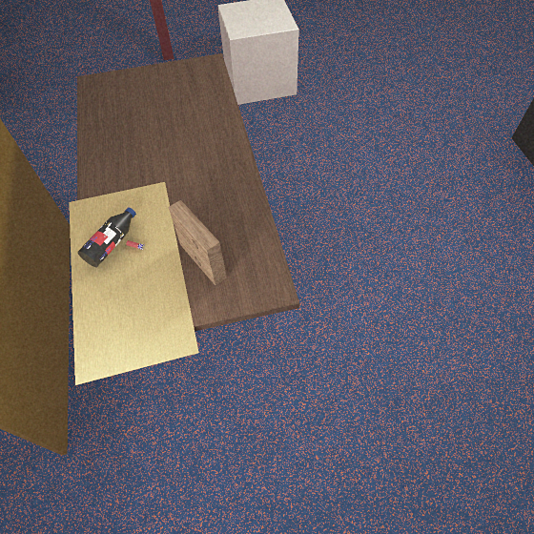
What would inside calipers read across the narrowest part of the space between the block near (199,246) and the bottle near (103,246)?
15 cm
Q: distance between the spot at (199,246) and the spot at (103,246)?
30 cm
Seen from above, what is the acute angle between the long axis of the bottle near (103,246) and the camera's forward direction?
31°
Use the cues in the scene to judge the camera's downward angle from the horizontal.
57°
